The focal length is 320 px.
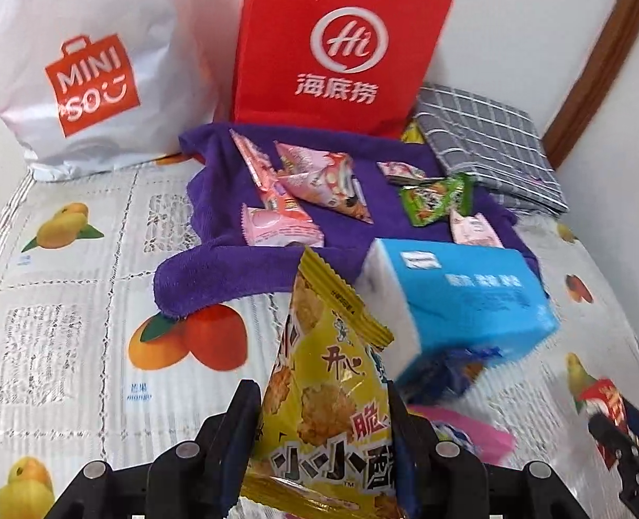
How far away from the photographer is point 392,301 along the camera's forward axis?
19.8 centimetres

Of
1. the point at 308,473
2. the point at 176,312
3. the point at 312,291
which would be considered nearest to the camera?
the point at 308,473

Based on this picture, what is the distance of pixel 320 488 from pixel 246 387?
0.041 metres

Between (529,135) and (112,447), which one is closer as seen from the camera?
(112,447)

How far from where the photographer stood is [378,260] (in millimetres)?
215

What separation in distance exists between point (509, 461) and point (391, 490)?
0.182 meters

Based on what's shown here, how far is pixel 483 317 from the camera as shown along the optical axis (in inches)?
7.49

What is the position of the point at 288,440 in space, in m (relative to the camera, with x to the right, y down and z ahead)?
(-0.009, 0.051, 0.081)

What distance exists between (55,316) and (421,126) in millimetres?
472

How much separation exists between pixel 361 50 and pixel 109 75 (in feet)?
0.862

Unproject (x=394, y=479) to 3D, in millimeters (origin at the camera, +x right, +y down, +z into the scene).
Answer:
(22, 61, 74)

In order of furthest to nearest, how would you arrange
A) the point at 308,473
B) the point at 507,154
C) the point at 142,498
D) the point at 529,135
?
the point at 529,135, the point at 507,154, the point at 308,473, the point at 142,498

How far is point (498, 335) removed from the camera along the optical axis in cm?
18.7

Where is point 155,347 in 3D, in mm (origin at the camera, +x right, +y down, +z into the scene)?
(-108, 55, 187)

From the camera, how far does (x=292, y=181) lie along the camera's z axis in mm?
280

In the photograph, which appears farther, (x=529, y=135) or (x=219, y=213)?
(x=529, y=135)

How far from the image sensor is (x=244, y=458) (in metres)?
0.077

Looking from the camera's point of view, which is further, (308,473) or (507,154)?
(507,154)

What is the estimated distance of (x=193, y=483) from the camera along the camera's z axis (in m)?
0.058

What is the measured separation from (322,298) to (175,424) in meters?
0.133

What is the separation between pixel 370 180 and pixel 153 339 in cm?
29.1

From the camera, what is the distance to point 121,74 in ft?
0.748

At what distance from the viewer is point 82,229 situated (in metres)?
0.237
